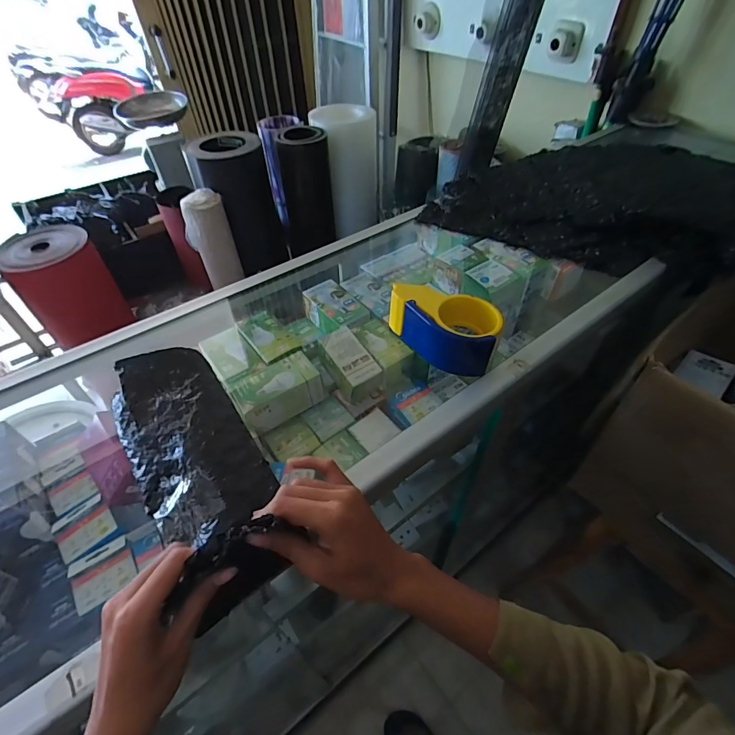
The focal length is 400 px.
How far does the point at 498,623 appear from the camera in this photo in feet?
0.95

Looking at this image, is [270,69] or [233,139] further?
[270,69]

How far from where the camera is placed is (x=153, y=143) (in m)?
1.65

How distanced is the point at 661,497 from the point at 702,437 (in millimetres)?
160

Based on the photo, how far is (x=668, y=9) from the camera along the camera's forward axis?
3.269 feet

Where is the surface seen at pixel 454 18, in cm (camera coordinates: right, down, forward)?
(32.5, -130.2, 149.4)

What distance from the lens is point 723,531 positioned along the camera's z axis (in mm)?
571

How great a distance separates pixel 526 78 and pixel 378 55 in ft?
2.30

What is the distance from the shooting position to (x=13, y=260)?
115.5cm

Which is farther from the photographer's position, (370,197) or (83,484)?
(370,197)

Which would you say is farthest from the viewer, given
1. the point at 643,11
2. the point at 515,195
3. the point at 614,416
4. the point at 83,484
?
the point at 643,11

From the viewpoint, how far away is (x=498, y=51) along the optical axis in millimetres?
915

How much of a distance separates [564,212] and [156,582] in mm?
803

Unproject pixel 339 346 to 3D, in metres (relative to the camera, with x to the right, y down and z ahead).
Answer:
(-0.043, -0.032, 0.610)

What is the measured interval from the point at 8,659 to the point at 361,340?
0.56 meters

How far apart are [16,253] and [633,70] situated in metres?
1.83

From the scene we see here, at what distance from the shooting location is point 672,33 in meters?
1.12

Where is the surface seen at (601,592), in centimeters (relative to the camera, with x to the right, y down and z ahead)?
(63.8, 61.4, 109.0)

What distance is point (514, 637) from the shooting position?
28.4cm

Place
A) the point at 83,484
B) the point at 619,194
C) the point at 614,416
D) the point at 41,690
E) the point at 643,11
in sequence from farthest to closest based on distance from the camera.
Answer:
the point at 643,11 → the point at 619,194 → the point at 614,416 → the point at 83,484 → the point at 41,690

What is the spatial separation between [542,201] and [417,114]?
145.2 centimetres

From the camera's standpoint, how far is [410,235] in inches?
31.87
